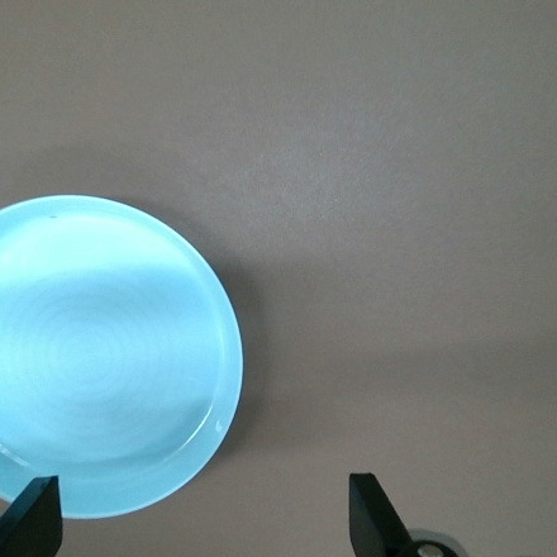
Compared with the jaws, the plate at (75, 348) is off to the left.
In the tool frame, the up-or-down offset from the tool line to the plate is 2 cm up.
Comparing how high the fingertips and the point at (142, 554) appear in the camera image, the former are higher.
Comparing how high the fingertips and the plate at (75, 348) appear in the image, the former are lower.
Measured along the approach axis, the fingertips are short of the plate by 13 cm.
